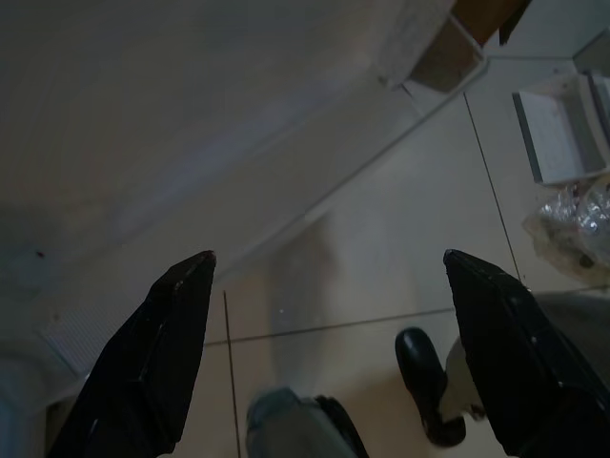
Between the surface at (182,419) and the surface at (402,315), the one that lies farther from the camera is the surface at (402,315).
The camera sees the surface at (459,318) at a depth of 9.9 cm.
The surface at (552,157) and the surface at (293,308) differ in depth, and the closer of them is the surface at (293,308).
